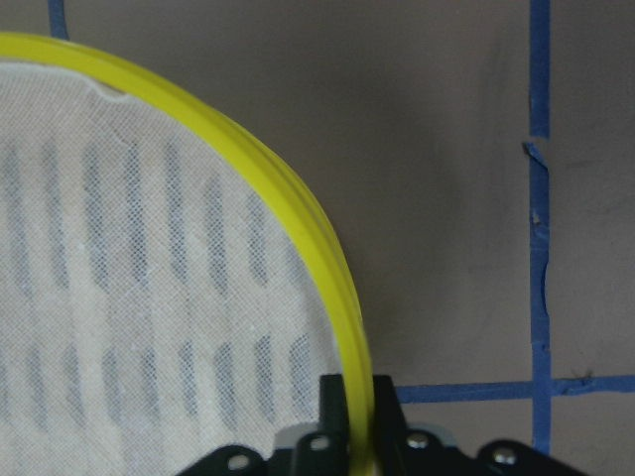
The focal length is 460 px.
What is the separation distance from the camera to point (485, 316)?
245 millimetres

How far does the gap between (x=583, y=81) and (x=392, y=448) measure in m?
0.208

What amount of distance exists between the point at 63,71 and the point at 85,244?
0.218 feet

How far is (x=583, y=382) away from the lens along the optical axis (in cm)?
24.8

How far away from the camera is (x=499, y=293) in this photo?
244 mm

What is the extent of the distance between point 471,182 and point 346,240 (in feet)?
0.232

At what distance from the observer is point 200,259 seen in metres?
0.184

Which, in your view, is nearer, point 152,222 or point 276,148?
point 152,222

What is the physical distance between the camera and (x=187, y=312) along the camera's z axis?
187mm

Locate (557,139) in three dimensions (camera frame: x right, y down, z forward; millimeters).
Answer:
(120, -50, 233)

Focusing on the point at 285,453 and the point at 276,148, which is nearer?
the point at 285,453

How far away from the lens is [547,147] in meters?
0.234

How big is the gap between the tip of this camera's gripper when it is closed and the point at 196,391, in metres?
0.068

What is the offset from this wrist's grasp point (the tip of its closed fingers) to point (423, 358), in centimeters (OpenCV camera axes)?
(4.4, 0.7, 8.9)

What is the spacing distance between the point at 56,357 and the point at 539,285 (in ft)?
0.762

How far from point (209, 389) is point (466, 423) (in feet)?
0.482

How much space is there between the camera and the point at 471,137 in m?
0.234

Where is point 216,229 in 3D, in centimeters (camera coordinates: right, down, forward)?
(-4.1, -0.3, 18.2)

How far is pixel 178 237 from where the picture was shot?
18.3cm

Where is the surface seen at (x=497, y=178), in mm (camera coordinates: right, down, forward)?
(91, -31, 236)

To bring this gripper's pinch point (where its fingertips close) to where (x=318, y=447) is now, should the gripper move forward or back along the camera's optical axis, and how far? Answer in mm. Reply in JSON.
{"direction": "back", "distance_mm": 49}

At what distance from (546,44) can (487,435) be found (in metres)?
0.207

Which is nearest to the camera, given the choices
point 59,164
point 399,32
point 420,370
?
point 59,164

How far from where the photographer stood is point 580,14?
226 millimetres

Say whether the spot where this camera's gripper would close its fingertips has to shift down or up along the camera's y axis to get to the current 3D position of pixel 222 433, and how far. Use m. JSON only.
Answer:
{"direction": "down", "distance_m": 0.021}

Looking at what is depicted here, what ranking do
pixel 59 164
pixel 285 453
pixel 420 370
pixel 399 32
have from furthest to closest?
pixel 420 370 → pixel 399 32 → pixel 59 164 → pixel 285 453

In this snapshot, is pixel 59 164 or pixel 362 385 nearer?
pixel 362 385
